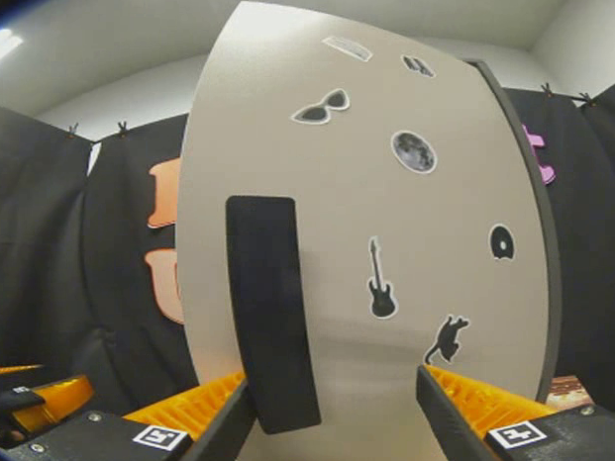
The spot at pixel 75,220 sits 93.7 cm from the camera.
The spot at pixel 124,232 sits 93.8 cm from the camera.
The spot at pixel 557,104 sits 77.5 cm from the camera.
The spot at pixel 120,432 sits 6.2 cm from the camera.
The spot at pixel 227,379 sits 12.0 cm from the camera.
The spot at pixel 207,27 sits 147.2 cm from the camera.
